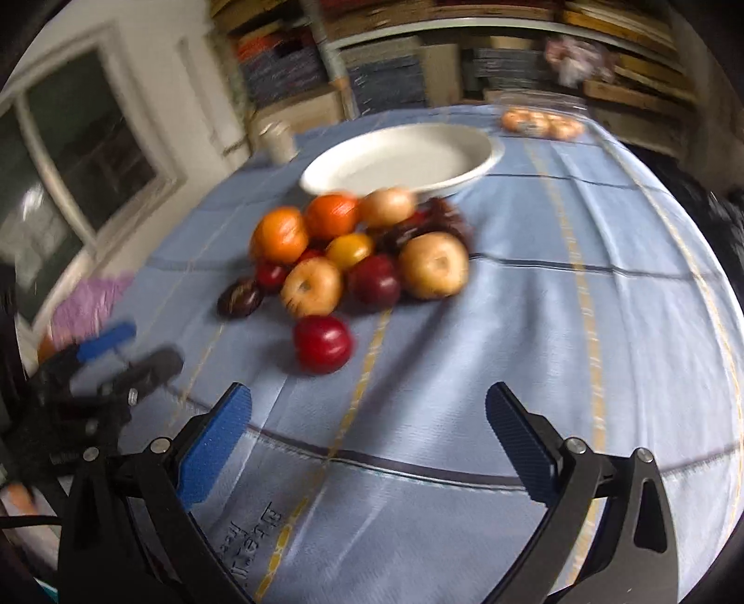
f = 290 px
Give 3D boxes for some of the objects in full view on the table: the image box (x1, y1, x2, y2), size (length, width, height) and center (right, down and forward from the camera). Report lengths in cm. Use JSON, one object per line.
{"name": "yellow apple", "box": [399, 232, 469, 299], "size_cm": [5.0, 3.6, 3.7], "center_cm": [4.8, -2.3, 21.0]}

